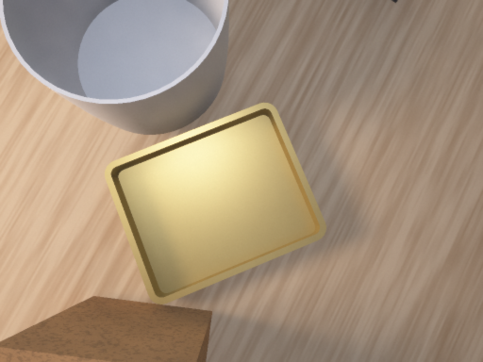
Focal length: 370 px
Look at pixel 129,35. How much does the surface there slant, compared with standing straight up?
roughly 90°
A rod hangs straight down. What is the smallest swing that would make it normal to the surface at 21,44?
roughly 90°
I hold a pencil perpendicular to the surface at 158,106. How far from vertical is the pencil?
roughly 89°
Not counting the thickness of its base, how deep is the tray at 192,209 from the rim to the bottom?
roughly 1.8 centimetres
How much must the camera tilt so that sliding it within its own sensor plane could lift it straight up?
roughly 83°
